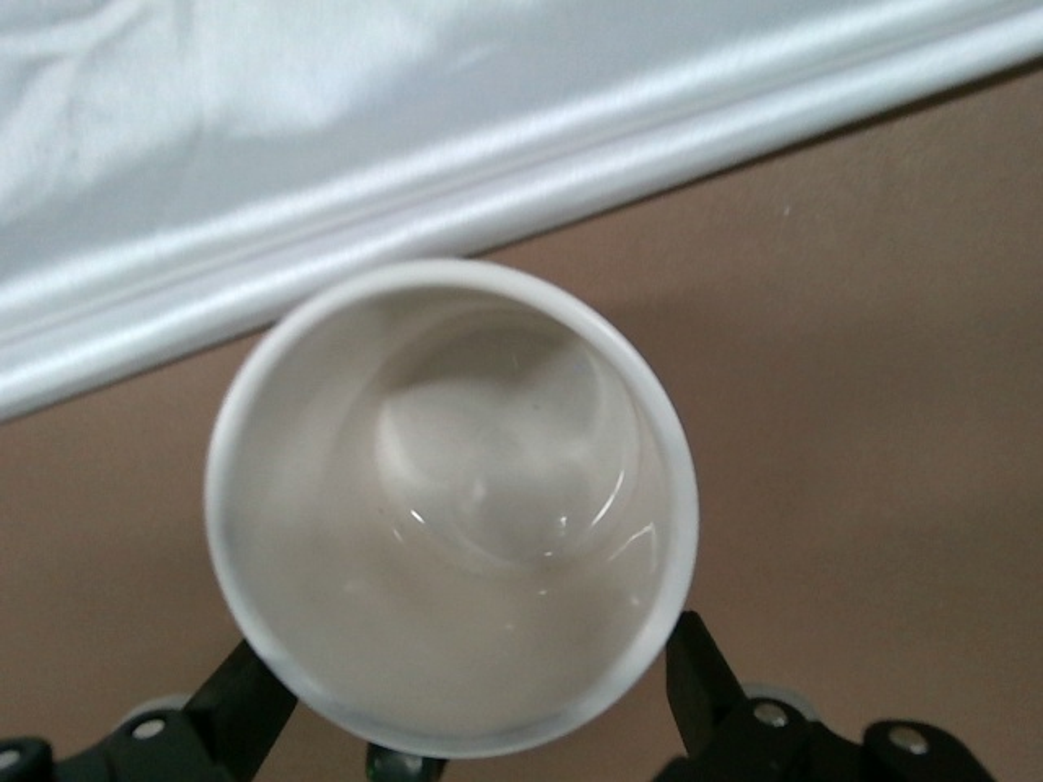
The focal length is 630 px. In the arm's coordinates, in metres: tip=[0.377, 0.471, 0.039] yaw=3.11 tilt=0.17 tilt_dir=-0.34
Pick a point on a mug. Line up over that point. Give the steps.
Mug: at (455, 505)
Spot straight below the gripper: (483, 623)
Gap right in the picture ≈ -0.013 m
Gap up in the picture ≈ 0.025 m
Picture right, in the arm's axes = (cos(yaw), sin(yaw)) = (cos(3.11), sin(3.11)) = (-1.000, 0.032)
Picture up, in the arm's axes = (-sin(yaw), cos(yaw)) = (-0.032, -1.000)
Move = gap right * picture right + gap up * picture up = -0.013 * (-1.000, 0.032) + 0.025 * (-0.032, -1.000) = (0.012, -0.025) m
Target = tip + move = (0.377, 0.471) + (0.012, -0.025) = (0.389, 0.446) m
Distance to move = sqrt(0.012^2 + (-0.025)^2) = 0.028 m
Lined up already (within 0.02 m)? 0.028 >= 0.02, so no
